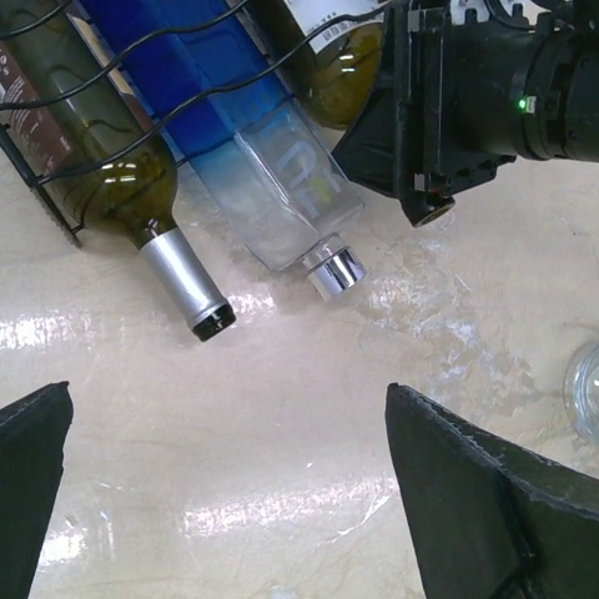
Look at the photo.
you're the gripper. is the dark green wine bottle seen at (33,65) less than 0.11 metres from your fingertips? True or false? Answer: false
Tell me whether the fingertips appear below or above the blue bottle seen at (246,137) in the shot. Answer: below
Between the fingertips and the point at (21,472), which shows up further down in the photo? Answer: the point at (21,472)
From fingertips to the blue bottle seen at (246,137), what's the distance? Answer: 0.22 metres
